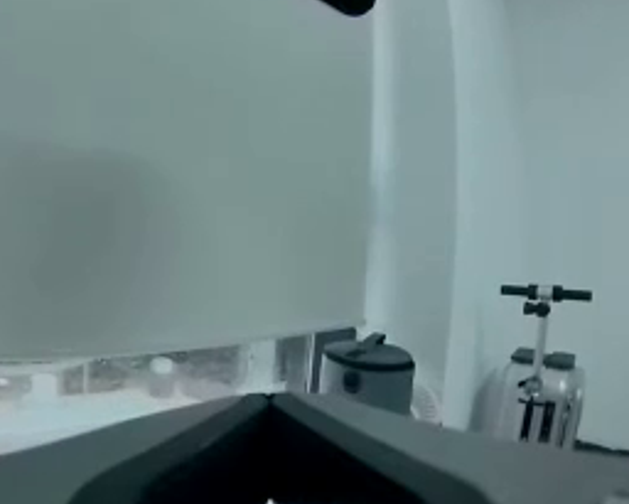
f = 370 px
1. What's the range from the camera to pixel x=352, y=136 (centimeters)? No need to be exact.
83 centimetres
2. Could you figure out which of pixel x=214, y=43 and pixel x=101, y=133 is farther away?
Pixel x=214, y=43
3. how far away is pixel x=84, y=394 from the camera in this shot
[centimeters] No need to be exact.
61 centimetres
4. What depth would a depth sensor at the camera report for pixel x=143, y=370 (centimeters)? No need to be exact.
71 centimetres
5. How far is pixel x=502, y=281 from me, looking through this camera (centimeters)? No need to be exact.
123 centimetres
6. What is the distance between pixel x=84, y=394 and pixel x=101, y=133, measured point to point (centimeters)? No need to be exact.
50 centimetres
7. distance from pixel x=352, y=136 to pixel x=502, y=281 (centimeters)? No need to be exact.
77 centimetres
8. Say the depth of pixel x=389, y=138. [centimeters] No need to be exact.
89 centimetres
